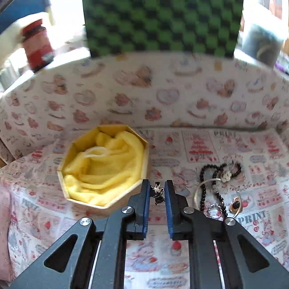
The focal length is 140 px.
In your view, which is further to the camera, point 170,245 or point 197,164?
point 197,164

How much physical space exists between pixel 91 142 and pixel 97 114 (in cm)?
5.4

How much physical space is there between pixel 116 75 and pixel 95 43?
63 mm

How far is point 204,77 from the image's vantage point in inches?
6.61

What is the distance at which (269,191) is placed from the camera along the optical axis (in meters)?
0.144

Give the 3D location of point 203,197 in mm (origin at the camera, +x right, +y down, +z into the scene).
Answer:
(78, 70, 160)

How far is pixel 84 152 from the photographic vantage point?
0.580 ft

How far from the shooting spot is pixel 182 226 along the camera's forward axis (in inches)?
2.60

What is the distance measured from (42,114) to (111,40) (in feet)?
0.678

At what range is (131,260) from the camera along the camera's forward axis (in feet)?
0.370

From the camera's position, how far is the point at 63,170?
0.163m

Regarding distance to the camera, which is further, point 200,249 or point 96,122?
point 96,122

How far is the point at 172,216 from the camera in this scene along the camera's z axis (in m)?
0.072

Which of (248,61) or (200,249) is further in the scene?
(248,61)

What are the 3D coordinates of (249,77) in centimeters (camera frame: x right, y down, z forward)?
(16.7, -11.2, 15.2)

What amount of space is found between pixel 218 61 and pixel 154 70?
0.302ft

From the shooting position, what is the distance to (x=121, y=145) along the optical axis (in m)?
0.187
